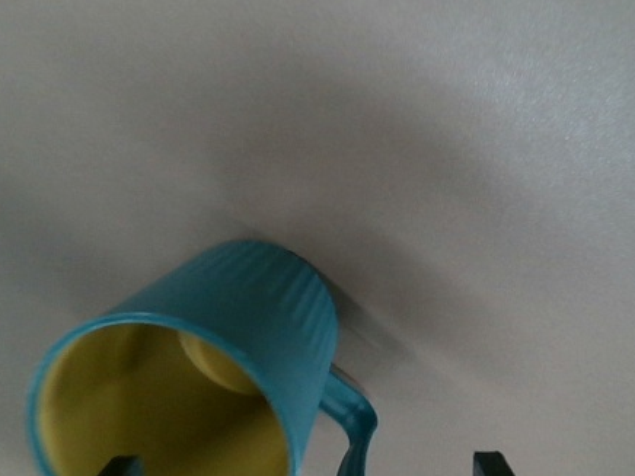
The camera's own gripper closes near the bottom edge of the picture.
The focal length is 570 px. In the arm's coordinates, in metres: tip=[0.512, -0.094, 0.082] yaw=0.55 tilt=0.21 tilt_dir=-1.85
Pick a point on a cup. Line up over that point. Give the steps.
Cup: at (248, 345)
Spot straight below the gripper: (308, 463)
Offset right in the image ≈ -0.017 m
Offset up in the image ≈ 0.035 m
Image right, in the arm's axes = (cos(yaw), sin(yaw)) = (cos(0.55), sin(0.55)) = (0.853, 0.523)
Image up, in the arm's axes = (-sin(yaw), cos(yaw)) = (-0.523, 0.853)
Move = offset right × image right + offset up × image up = -0.017 × (0.853, 0.523) + 0.035 × (-0.523, 0.853) = (-0.033, 0.021) m
Goal = tip + move = (0.512, -0.094) + (-0.033, 0.021) = (0.479, -0.073) m
Length of the move = √((-0.033)² + 0.021²) = 0.039 m
Already lined up (within 0.02 m)? 0.039 ≥ 0.02, so no
